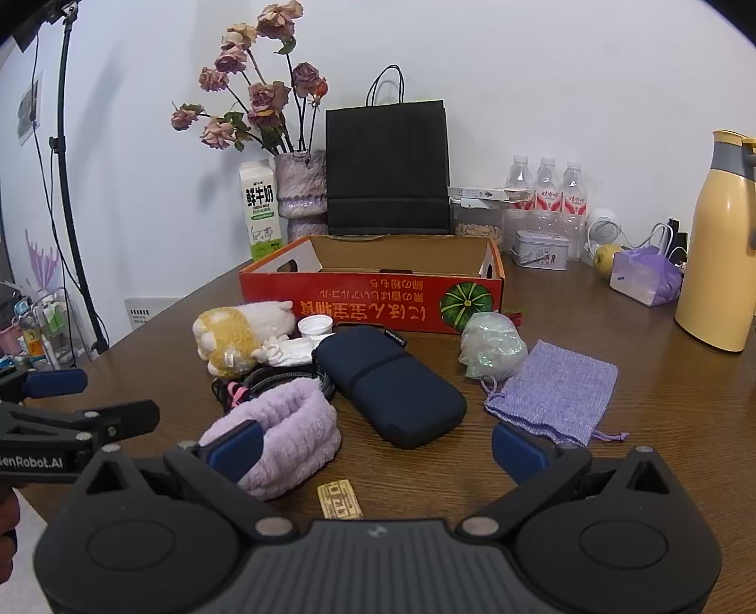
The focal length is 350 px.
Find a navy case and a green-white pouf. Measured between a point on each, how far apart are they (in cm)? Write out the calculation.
Navy case: at (391, 383), depth ≈ 26.7 cm
Green-white pouf: at (494, 344), depth ≈ 28.1 cm
Offset in the image plane ≈ 9.1 cm
Depth offset = 28.1 − 26.7 = 1.4 cm
Total distance = √(offset in the image plane² + depth offset²) = √(9.1² + 1.4²) = 9.2 cm
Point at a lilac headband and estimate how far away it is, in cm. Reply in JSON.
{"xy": [279, 434], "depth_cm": 19.2}
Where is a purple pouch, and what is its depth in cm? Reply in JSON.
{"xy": [555, 396], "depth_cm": 27.9}
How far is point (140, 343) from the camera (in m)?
0.425
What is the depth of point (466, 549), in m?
0.049
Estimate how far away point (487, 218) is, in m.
0.640
